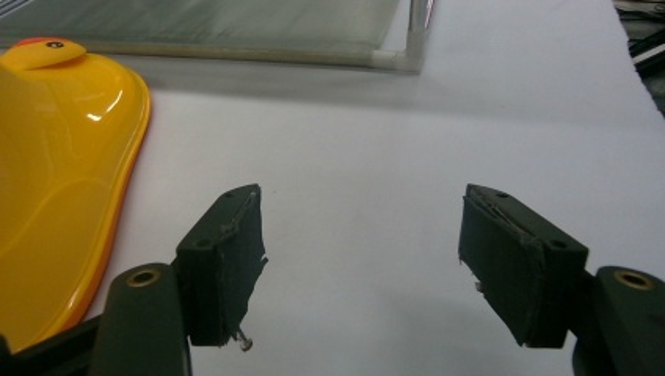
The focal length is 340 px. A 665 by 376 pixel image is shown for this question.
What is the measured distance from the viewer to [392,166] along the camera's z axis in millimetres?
177

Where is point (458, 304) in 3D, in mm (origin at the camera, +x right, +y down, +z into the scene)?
(49, 45, 130)

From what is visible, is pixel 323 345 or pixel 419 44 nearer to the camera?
pixel 323 345

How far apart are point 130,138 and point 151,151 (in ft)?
0.043

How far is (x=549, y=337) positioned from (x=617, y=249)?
9.7 cm

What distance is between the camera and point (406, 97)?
21.0 centimetres

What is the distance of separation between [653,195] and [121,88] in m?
0.291

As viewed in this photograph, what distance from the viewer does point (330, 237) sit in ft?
0.511

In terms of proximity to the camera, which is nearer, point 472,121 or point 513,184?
point 513,184

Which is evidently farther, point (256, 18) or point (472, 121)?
point (256, 18)

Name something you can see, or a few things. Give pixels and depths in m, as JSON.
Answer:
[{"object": "boot", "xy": [54, 157], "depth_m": 0.182}]

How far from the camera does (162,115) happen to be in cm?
23.0

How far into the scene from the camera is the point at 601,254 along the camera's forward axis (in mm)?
136

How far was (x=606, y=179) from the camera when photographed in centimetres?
15.7

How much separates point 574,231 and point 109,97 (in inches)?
10.20

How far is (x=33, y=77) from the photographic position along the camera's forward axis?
0.627 feet

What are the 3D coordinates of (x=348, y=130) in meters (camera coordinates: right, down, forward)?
(0.010, -0.033, 0.198)

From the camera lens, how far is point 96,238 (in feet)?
0.516
